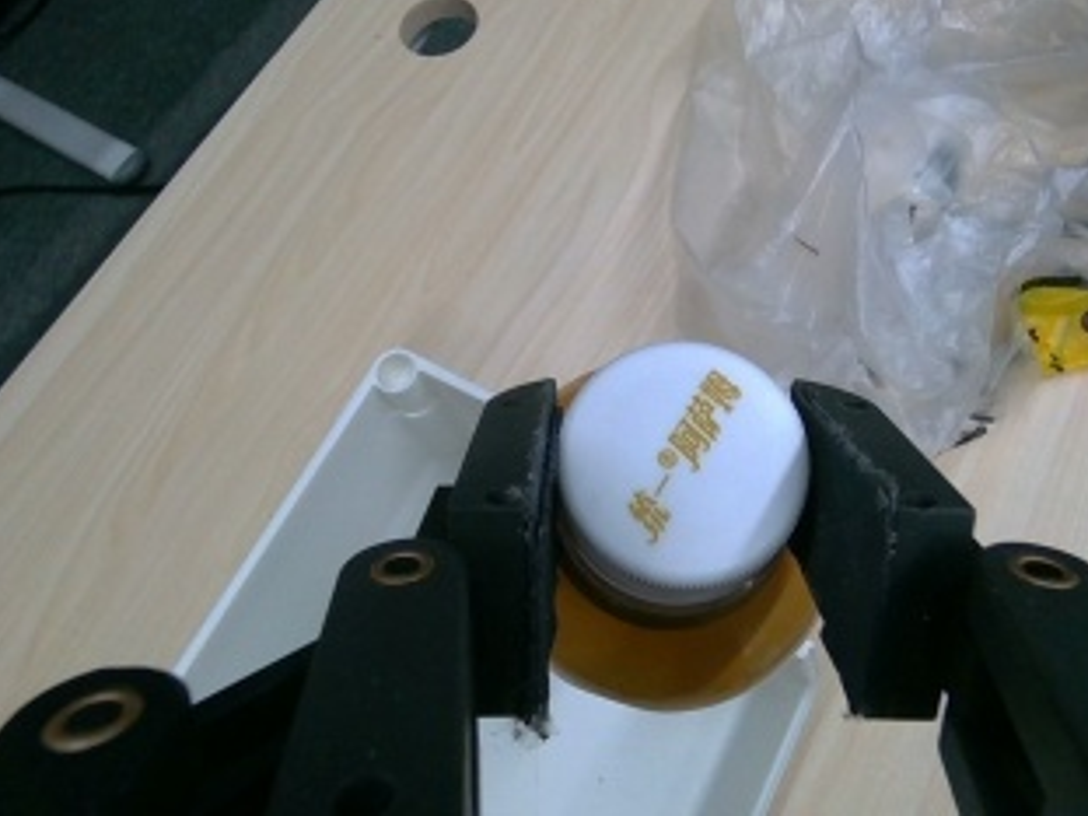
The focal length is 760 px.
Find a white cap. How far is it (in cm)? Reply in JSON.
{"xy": [683, 474], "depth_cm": 9.1}
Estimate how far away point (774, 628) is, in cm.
10.2
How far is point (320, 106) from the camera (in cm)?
45.6
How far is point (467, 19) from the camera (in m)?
0.48
